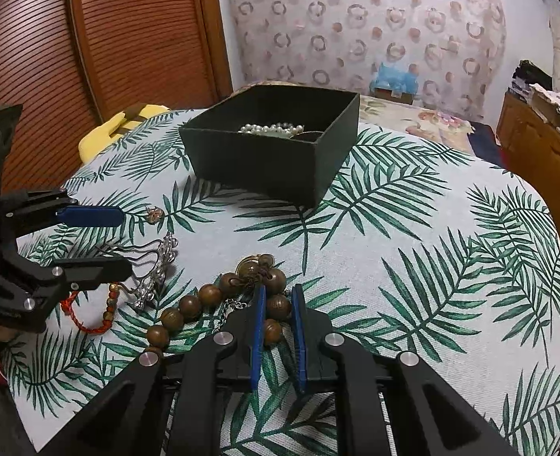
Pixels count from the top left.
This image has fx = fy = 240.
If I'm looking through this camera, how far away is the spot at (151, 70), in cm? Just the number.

80.4

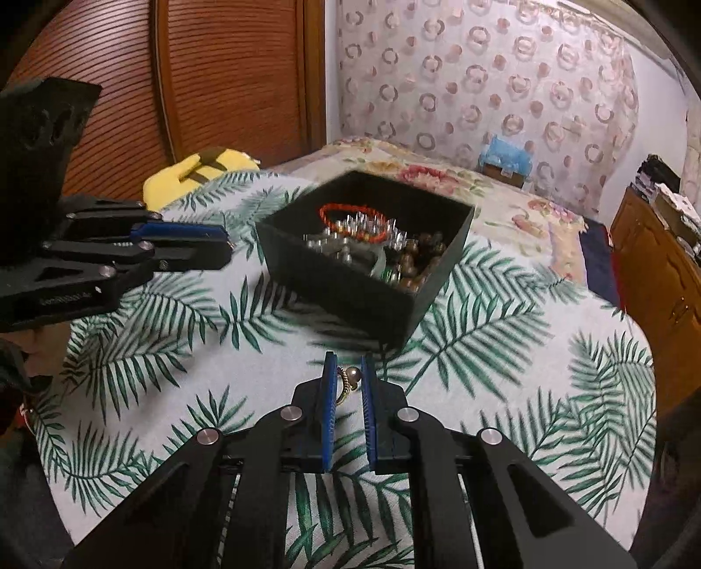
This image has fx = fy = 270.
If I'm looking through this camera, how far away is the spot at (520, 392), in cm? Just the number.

14.9

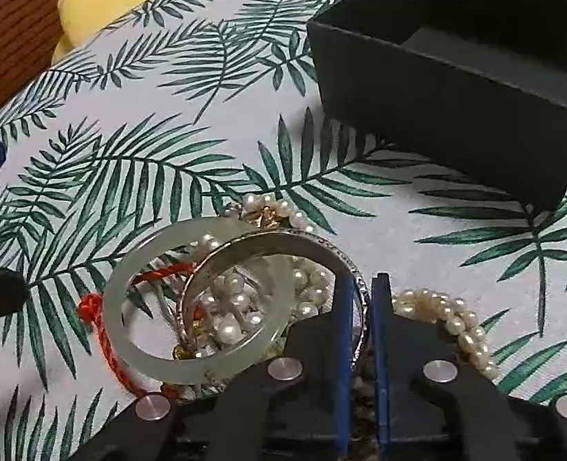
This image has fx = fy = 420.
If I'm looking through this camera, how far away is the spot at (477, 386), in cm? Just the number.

7.3

